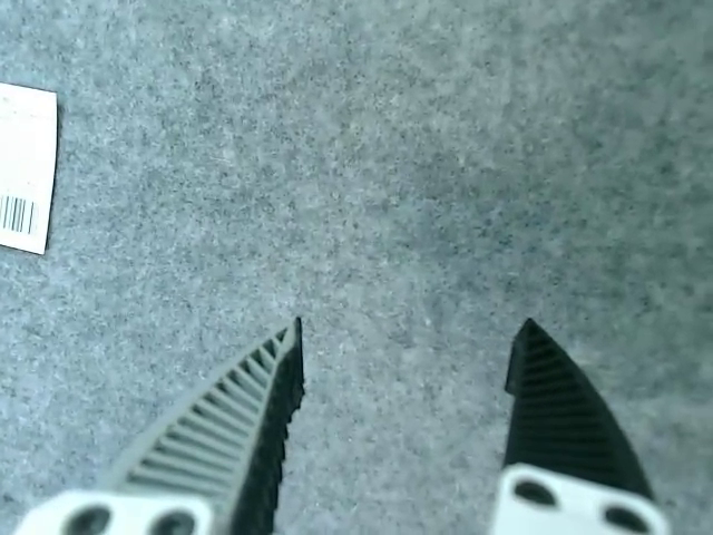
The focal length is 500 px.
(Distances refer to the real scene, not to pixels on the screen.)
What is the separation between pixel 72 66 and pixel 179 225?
0.232 feet

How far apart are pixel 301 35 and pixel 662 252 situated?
0.134 meters

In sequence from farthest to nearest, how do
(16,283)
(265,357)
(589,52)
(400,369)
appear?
(16,283)
(400,369)
(589,52)
(265,357)

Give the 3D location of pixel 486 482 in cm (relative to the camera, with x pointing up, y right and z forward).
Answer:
(-7.4, 4.6, 17.5)

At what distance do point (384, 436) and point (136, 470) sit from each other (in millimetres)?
113

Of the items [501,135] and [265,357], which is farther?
[501,135]

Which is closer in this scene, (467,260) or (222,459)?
(222,459)

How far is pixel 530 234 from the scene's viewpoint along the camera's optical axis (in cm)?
16.2

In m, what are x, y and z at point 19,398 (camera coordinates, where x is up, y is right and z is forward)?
(-0.054, -0.142, 0.213)

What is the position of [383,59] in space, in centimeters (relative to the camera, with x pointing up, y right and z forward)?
(6.8, 0.9, 16.4)

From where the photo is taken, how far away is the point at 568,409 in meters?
0.094

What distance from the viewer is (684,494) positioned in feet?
0.532

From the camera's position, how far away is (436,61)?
0.526 ft

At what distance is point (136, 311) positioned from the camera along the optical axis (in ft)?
0.644

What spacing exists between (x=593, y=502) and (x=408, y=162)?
0.118 meters

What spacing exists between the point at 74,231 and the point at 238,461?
0.152 meters

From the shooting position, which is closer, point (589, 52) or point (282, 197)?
point (589, 52)

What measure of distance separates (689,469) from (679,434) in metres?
0.012

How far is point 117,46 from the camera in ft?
0.596

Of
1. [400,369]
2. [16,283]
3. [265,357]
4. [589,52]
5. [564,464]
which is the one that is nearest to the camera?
[564,464]

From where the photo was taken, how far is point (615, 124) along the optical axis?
15.2 cm

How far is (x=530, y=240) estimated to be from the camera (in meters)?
0.162

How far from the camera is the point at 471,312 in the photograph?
0.169 metres
